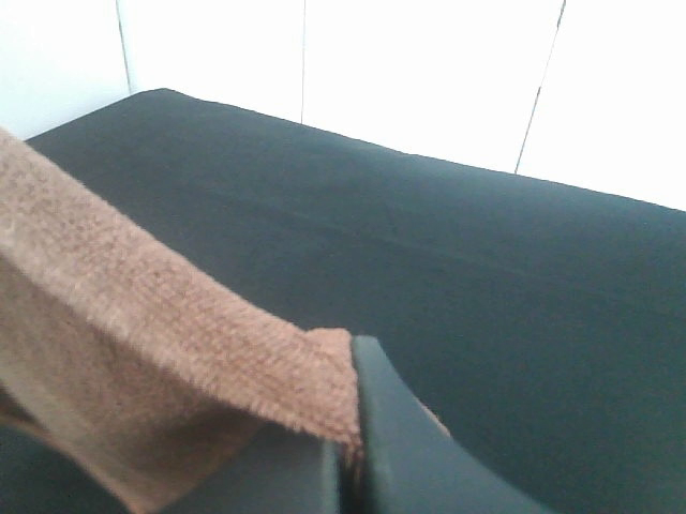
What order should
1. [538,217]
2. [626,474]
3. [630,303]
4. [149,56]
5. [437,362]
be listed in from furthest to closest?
1. [149,56]
2. [538,217]
3. [630,303]
4. [437,362]
5. [626,474]

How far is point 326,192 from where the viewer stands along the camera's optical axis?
0.857 m

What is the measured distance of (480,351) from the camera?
0.581 meters

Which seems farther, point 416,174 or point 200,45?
point 200,45

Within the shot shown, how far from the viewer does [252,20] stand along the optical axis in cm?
108.1

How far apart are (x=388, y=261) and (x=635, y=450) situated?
339mm

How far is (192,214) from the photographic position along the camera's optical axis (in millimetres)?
765

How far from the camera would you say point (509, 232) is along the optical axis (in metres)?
0.795

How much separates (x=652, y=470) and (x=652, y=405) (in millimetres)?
83

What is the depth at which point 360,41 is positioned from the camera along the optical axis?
3.373 ft

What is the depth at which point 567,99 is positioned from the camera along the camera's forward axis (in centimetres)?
95.1

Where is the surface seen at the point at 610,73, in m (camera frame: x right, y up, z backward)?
(0.449, 0.278, -0.910)

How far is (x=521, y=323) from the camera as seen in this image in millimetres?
625

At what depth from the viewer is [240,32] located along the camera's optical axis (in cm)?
110.1

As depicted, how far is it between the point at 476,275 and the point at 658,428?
10.23 inches

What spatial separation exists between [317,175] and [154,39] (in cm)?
55.4

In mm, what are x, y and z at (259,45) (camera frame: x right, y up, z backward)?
(-170, 395, -1101)

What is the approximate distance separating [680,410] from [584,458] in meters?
0.136

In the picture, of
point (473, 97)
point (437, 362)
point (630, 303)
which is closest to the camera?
point (437, 362)

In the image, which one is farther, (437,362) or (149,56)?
(149,56)

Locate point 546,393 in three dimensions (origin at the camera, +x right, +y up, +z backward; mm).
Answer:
(202, -155, -539)

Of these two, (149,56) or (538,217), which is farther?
(149,56)

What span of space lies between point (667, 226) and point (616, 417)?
0.451 metres
